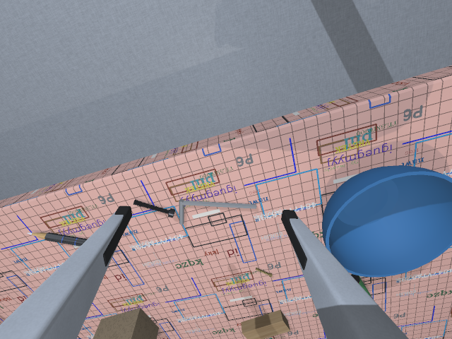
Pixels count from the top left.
How far is it, along the gripper's heading, from the fingertips to the bolt at [156, 208], in centimetres? Just the number.
8.5
Vertical offset of the point at [263, 325] w.r.t. gripper axis, tool frame. Give it in centimetres.
down: 25.0
Before grasping the bowl at [394, 219], should you move the gripper right?
Yes
How far to the left or right of where the gripper is pointing is the block at [265, 325], in centimetres?
right: 7.8
